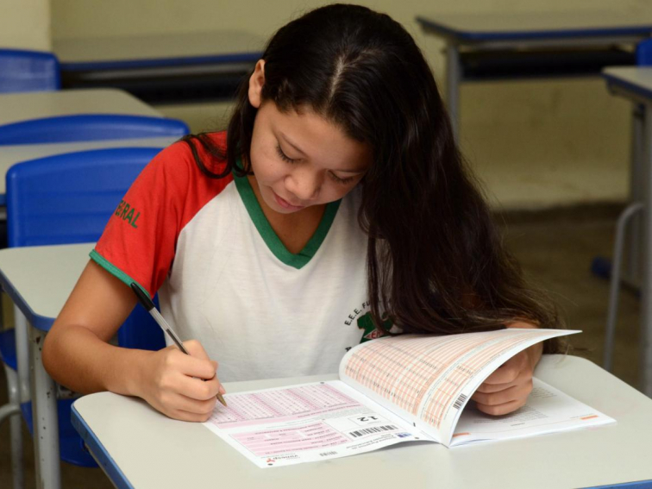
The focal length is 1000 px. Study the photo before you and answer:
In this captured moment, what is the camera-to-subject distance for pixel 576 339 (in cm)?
307

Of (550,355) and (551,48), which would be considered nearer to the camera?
(550,355)

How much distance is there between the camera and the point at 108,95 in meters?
3.02

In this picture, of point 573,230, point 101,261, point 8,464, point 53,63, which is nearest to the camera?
point 101,261

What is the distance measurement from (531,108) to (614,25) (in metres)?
1.06

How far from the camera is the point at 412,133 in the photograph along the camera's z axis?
1194 mm

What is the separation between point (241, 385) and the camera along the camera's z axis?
1164mm

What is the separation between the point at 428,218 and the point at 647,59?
2203 mm

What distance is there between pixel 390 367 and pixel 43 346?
1.48ft

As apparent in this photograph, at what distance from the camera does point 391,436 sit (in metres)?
1.01

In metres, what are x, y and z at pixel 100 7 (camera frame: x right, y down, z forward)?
(-0.98, -1.03, 4.34)

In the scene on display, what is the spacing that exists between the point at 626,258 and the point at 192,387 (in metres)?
3.42

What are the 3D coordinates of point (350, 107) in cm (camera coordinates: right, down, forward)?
(3, -16, 114)

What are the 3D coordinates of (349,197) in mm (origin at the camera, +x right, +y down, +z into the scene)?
(34, -68, 1434)

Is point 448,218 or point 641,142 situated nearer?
point 448,218

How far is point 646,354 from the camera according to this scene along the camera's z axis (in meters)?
2.77

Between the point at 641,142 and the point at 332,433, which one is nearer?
the point at 332,433

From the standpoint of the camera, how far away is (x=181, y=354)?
1041mm

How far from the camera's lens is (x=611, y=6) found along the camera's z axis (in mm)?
4950

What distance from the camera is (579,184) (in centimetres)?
499

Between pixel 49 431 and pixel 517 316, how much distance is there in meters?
0.68

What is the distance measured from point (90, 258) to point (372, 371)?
1.28 ft

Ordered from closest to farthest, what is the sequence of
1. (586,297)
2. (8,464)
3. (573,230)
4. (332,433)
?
(332,433)
(8,464)
(586,297)
(573,230)
